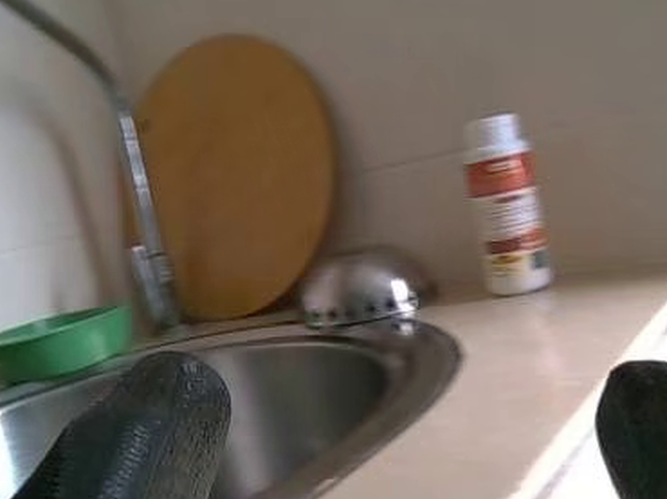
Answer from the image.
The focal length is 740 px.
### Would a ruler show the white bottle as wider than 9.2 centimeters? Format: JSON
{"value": false}

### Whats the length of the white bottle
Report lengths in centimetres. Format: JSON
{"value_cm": 13.2}

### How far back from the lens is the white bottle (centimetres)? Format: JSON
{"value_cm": 54.3}

